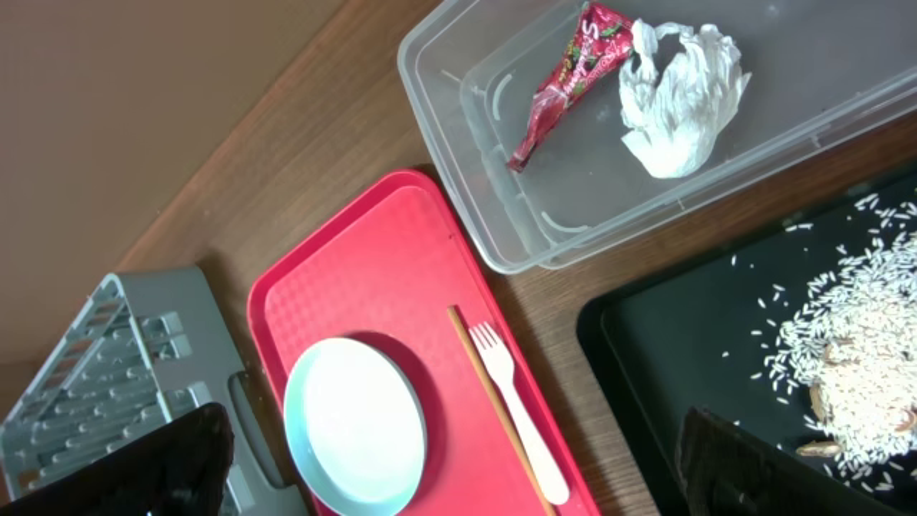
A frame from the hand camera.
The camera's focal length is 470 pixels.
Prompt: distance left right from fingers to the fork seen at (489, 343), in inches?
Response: 1.1 in to the right.

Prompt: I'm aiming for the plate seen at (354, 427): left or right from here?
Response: Left.

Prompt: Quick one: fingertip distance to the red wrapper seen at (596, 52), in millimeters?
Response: 330 mm.

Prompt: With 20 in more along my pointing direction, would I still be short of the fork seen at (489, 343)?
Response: No.

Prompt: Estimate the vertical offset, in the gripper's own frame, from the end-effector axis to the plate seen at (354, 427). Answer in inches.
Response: 11.7 in down.

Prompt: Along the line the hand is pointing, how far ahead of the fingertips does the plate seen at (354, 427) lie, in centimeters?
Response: 29.8 cm.

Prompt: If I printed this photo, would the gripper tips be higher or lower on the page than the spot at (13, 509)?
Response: Higher.

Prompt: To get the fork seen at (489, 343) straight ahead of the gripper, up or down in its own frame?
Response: Down.

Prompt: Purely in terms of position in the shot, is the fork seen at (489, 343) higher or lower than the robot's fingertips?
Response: Higher.

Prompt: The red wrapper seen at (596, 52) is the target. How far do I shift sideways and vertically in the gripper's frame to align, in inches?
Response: 4.1 in to the right; 2.6 in up.

